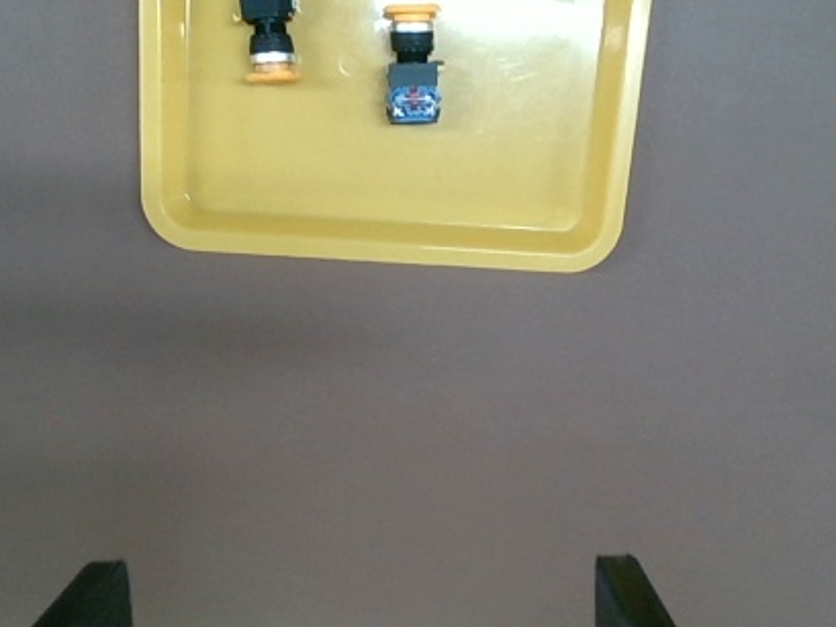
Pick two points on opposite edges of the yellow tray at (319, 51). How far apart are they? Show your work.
Physical size ≈ 32.9 cm
Endpoints: (142, 37), (641, 77)
Size in the image = √((641 - 142)² + (77 - 37)²) = 501 px
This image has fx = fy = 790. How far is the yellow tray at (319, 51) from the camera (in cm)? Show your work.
Depth = focal length × physical size / size in the image = 790 × 32.9 / 501 = 51.9 cm
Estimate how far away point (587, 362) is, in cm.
60.0
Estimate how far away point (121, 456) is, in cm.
61.1
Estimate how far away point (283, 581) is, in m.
0.64
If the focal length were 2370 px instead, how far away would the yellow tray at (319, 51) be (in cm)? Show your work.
Depth = focal length × physical size / size in the image = 2370 × 32.9 / 501 = 155.6 cm
